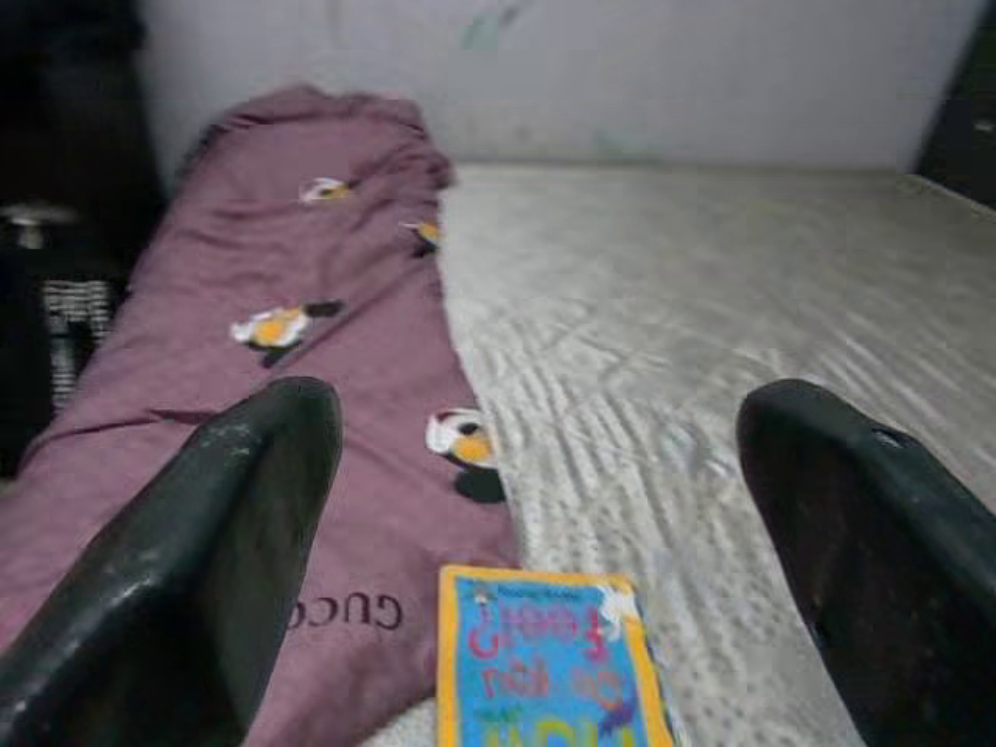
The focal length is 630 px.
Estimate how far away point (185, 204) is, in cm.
101.9
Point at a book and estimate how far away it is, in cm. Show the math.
Pixel: (543, 662)
Endpoints: (438, 655), (651, 655)
Apparent size = 651 - 438 = 213 px
Real size ≈ 16.1 cm
Distance from the camera = focal length · real size / apparent size = 630 · 16.1 / 213 = 47.6 cm
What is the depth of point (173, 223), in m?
0.979
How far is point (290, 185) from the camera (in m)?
1.095
